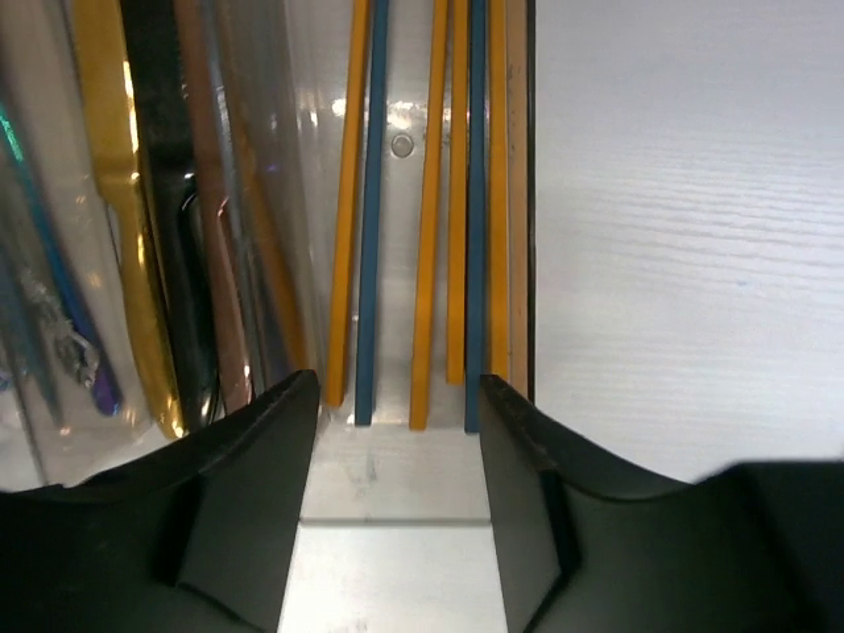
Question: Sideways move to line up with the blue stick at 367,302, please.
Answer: Lining my fingers up with the blue stick at 367,302 takes a sideways move of 0.5 in to the left.

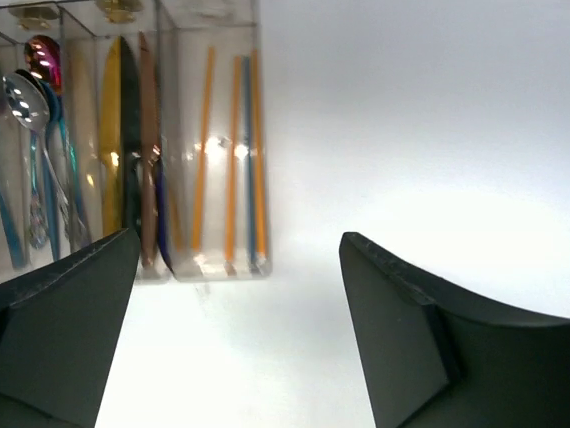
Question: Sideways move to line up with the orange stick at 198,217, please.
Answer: Lining my fingers up with the orange stick at 198,217 takes a sideways move of 1.8 in to the left.

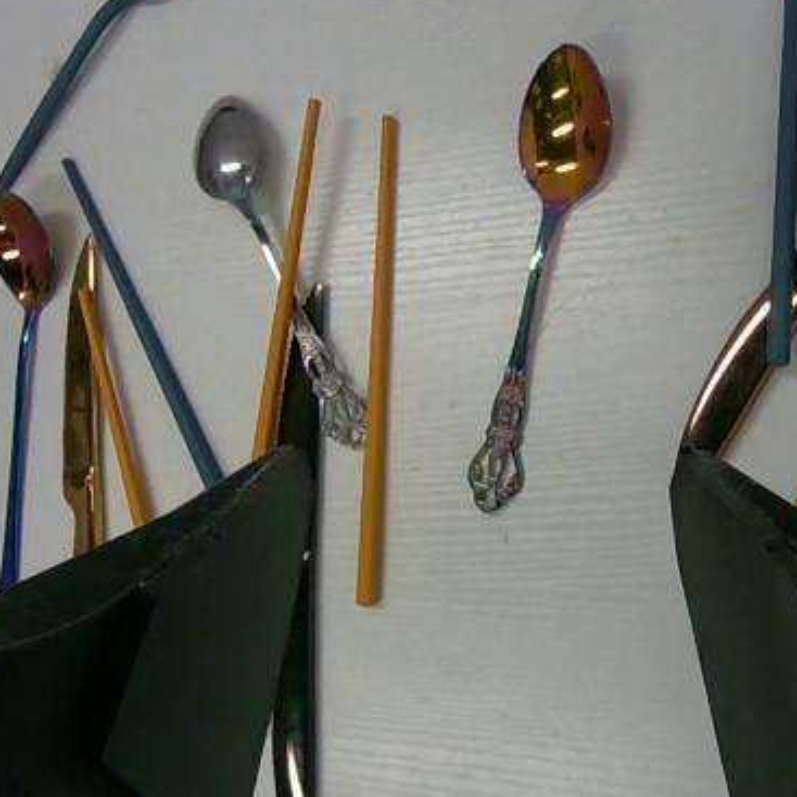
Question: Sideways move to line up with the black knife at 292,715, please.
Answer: Lining my fingers up with the black knife at 292,715 takes a sideways move of 2.9 in to the left.

